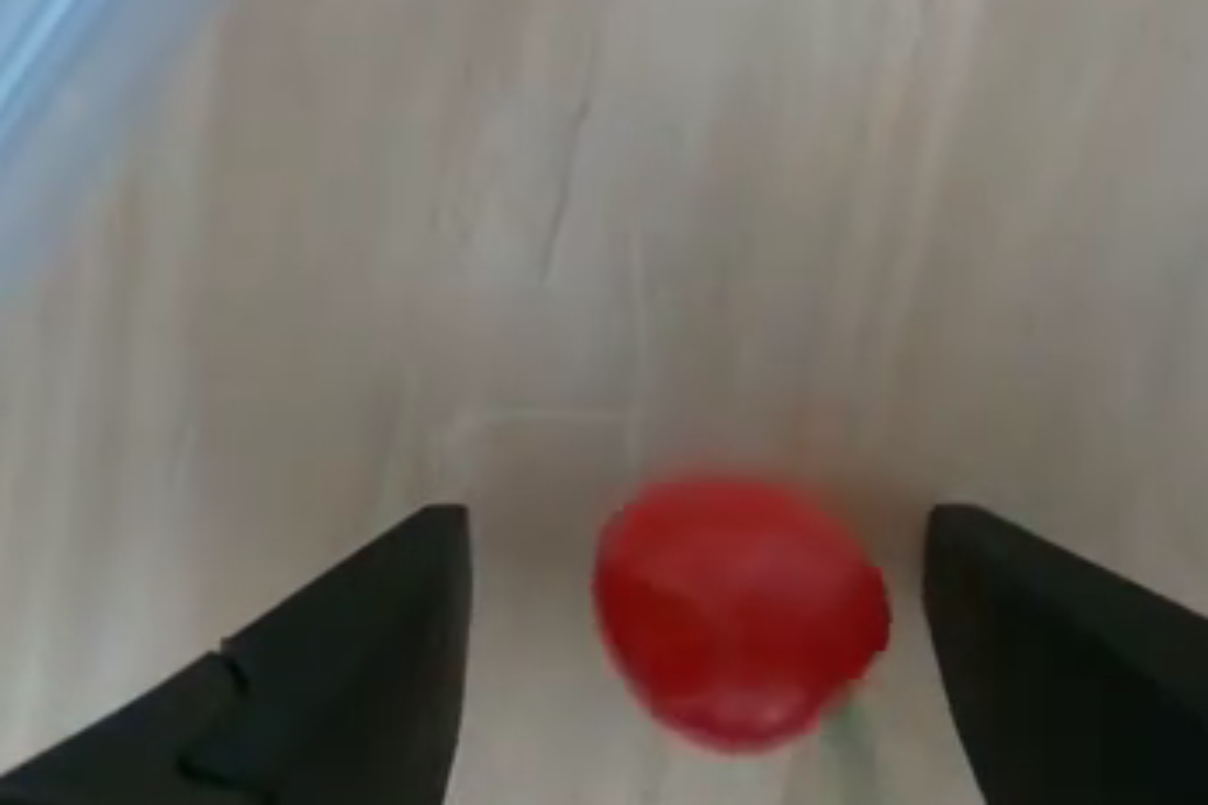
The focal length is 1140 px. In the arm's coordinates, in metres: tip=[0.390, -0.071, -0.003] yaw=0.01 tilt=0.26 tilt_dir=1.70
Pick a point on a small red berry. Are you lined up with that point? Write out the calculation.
Small red berry: pixel (737, 607)
Spot straight below the gripper: (708, 564)
Offset right in the image: about 0.002 m
Offset up in the image: about -0.002 m
Image right, in the arm's axes = (cos(yaw), sin(yaw)) = (cos(0.01), sin(0.01)) = (1.000, 0.010)
Image up, in the arm's axes = (-sin(yaw), cos(yaw)) = (-0.010, 1.000)
Move = offset right * image right + offset up * image up = 0.002 * (1.000, 0.010) + (-0.002) * (-0.010, 1.000) = (0.002, -0.002) m
Goal = tip + move = (0.390, -0.071) + (0.002, -0.002) = (0.392, -0.073) m
Length of the move = sqrt(0.002^2 + (-0.002)^2) = 0.003 m
Lined up (within 0.02 m)? 0.003 < 0.02, so yes
